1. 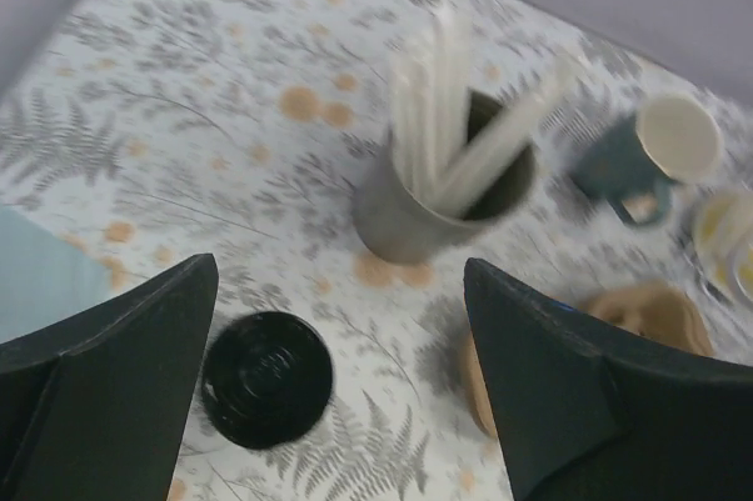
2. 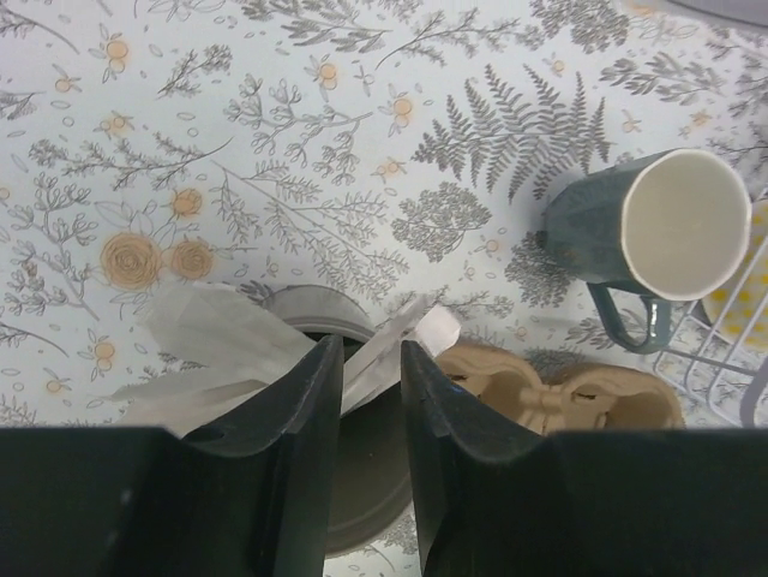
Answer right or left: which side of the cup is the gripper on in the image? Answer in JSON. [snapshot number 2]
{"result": "left"}
